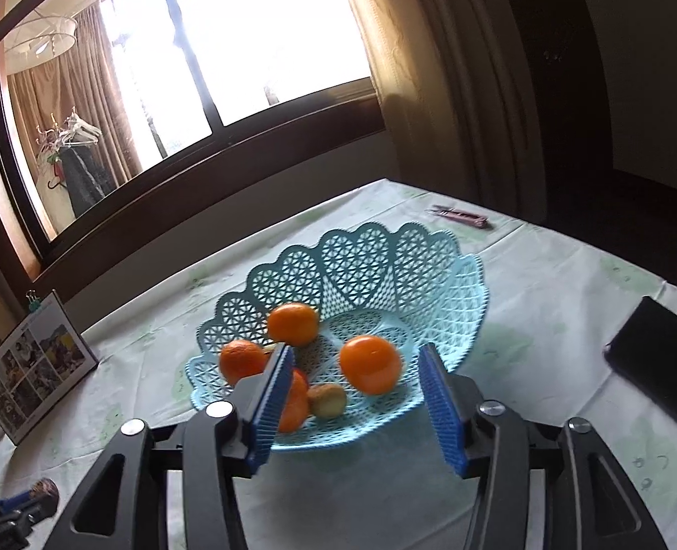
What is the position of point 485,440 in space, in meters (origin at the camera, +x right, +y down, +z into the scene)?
(0.038, 0.043, 0.064)

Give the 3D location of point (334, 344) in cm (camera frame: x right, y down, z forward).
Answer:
(-0.3, 5.6, 24.4)

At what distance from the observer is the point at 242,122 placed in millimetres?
764

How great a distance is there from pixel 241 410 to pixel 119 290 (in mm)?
847

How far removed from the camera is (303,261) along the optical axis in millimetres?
296

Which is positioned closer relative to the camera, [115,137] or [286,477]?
[286,477]

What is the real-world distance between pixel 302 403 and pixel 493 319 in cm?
14.8

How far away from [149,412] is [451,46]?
3.065 feet

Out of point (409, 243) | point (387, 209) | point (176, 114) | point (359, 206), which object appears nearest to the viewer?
point (409, 243)

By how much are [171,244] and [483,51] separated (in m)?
1.02

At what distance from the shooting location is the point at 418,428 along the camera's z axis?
0.16 metres

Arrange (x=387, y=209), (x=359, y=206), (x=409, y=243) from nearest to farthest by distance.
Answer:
(x=409, y=243) < (x=387, y=209) < (x=359, y=206)

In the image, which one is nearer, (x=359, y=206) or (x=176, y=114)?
(x=359, y=206)

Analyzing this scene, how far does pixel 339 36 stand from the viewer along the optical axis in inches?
30.06

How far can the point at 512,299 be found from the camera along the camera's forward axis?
215mm

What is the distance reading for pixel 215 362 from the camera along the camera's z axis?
21.4 centimetres

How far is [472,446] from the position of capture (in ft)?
0.21

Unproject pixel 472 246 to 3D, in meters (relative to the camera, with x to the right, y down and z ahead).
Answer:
(0.137, -0.030, 0.295)

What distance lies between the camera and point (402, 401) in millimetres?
168

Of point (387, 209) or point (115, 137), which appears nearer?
point (387, 209)

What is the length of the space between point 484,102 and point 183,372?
91.6 centimetres

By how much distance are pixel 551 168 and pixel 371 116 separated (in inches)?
39.08

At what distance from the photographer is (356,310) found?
27.5 cm
